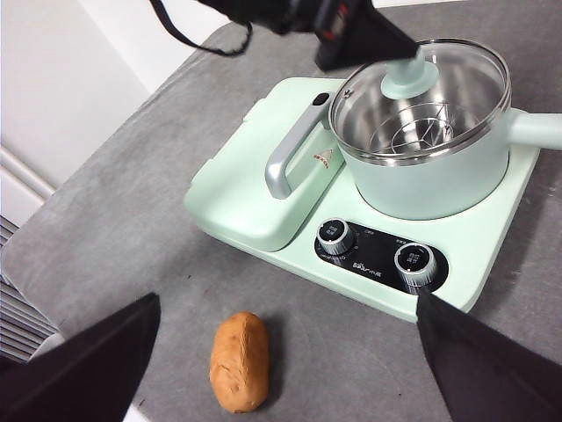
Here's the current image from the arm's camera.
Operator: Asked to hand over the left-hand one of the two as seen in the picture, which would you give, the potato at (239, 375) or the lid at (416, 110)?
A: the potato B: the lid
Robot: A
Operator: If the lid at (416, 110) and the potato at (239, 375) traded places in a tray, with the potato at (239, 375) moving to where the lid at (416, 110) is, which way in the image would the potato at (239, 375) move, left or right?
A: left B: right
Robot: B
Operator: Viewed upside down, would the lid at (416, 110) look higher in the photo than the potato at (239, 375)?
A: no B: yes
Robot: A
